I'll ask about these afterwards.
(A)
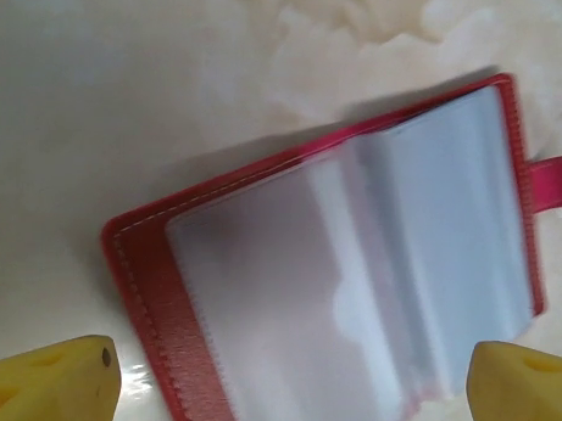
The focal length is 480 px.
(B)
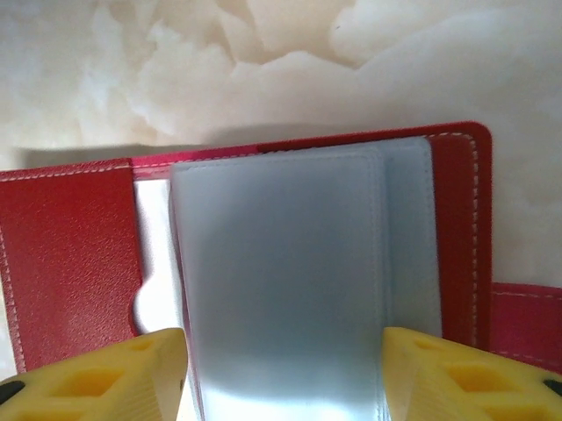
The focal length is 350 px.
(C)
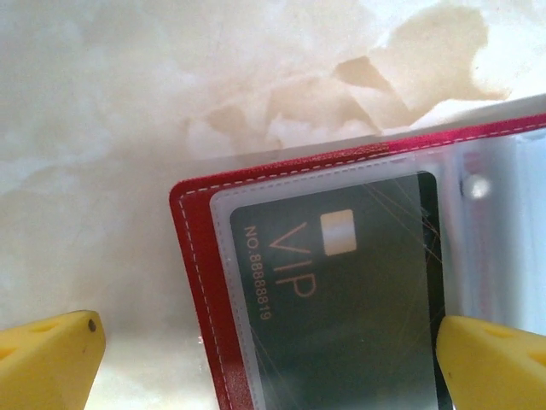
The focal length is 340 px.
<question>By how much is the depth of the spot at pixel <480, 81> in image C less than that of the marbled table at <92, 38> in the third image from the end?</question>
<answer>25mm.</answer>
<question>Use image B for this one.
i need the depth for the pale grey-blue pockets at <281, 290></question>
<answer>~90mm.</answer>
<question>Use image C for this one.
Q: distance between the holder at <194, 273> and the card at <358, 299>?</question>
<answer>~43mm.</answer>
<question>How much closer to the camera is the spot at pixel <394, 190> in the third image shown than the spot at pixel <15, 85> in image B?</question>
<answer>39mm.</answer>
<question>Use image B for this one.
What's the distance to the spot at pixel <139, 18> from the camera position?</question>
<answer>~104mm.</answer>
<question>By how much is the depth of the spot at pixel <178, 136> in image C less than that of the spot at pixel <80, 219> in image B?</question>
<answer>24mm.</answer>
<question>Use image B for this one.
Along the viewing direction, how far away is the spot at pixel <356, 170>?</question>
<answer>~82mm.</answer>
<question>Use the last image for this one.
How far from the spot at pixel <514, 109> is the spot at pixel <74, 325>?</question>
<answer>~126mm.</answer>
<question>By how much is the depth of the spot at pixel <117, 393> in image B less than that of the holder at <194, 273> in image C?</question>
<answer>26mm.</answer>
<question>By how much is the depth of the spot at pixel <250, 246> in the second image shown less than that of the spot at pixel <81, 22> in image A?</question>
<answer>22mm.</answer>
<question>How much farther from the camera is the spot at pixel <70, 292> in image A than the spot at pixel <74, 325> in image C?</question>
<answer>36mm.</answer>
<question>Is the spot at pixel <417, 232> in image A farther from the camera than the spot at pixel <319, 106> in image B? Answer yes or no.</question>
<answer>Yes.</answer>
